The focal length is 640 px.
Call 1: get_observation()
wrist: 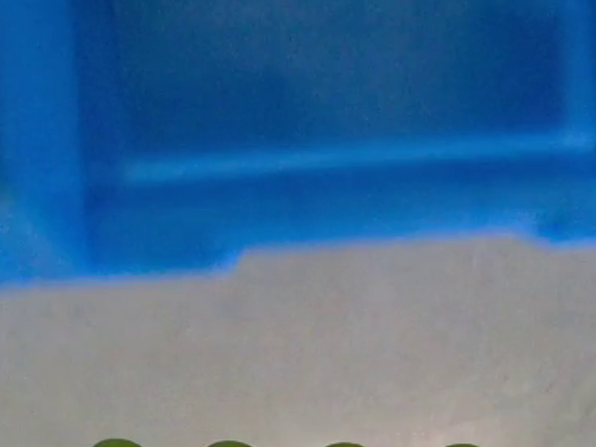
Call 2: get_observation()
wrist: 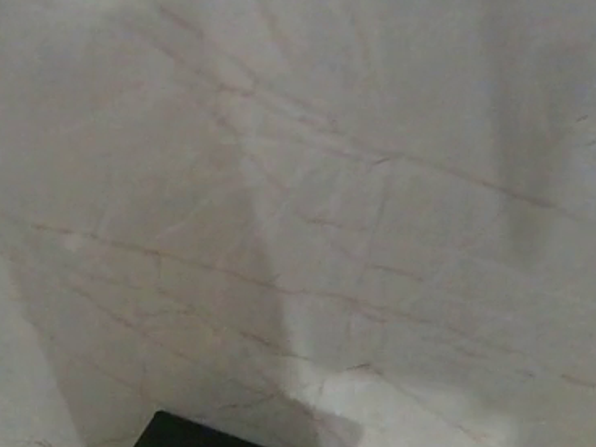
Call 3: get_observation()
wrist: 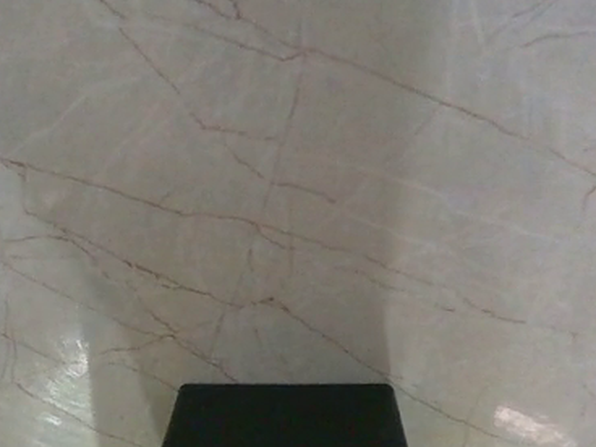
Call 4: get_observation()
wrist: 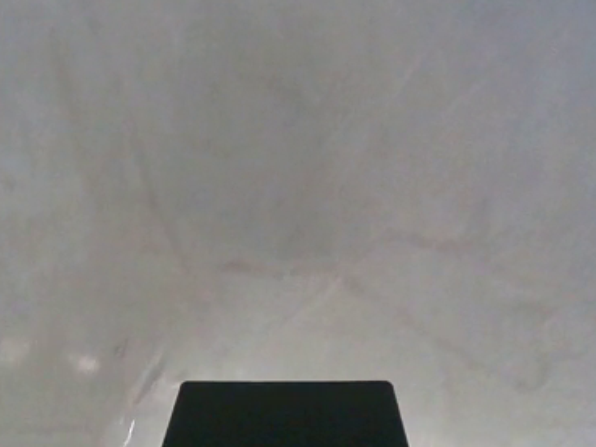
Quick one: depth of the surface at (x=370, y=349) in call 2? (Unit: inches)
3.9 inches
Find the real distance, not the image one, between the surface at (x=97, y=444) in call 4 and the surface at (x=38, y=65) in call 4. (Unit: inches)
3.6 inches
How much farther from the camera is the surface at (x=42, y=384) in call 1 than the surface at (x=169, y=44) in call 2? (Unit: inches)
4.0 inches
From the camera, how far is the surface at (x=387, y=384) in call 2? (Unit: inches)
3.9 inches
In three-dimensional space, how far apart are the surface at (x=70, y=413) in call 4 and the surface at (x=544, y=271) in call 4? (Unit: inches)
4.8 inches
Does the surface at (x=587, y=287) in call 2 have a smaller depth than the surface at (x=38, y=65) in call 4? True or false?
true
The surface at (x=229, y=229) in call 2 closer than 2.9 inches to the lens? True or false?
false
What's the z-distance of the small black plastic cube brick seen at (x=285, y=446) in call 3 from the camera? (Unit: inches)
3.1 inches
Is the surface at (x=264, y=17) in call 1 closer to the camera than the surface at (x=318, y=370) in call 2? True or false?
false
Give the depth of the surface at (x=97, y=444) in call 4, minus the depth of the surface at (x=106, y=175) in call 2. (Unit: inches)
2.3 inches
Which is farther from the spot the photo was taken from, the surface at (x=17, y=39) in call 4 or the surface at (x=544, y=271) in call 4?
the surface at (x=544, y=271) in call 4
